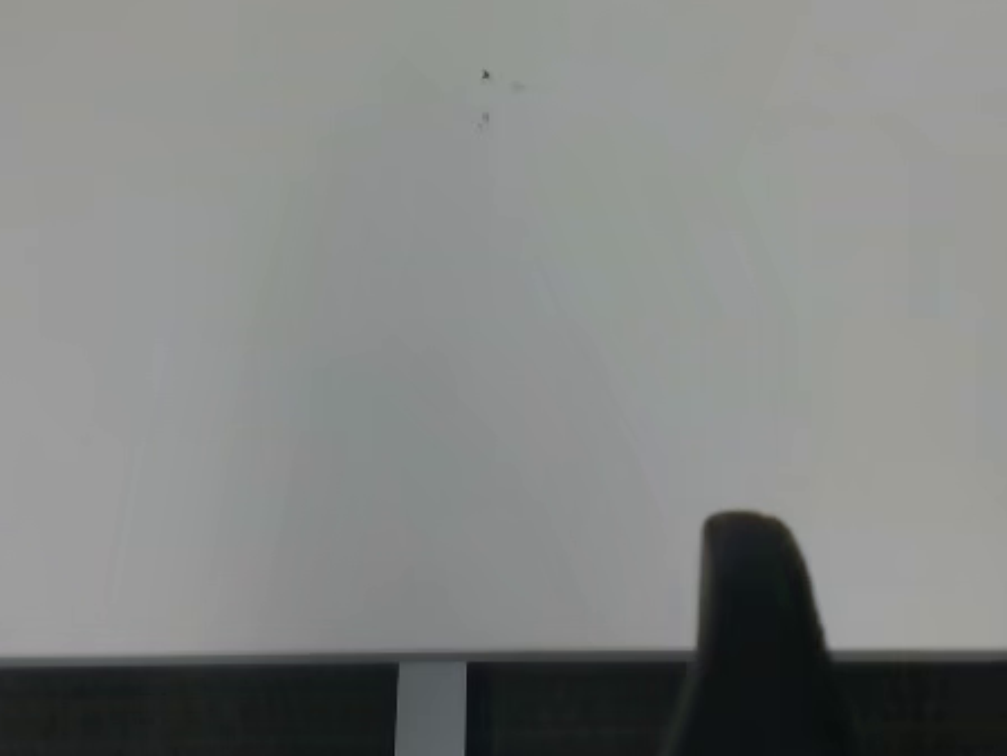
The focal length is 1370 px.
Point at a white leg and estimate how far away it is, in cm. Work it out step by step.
Position in the image: (431, 687)
Edges: (395, 740), (464, 742)
Size in the image = √((464 − 395)² + (742 − 740)²) = 69 px
Physical size ≈ 6.3 cm
Depth = focal length × physical size / size in the image = 1370 × 6.3 / 69 = 125.1 cm
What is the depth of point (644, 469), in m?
0.48
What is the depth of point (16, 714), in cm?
127.9
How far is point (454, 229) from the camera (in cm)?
52.4
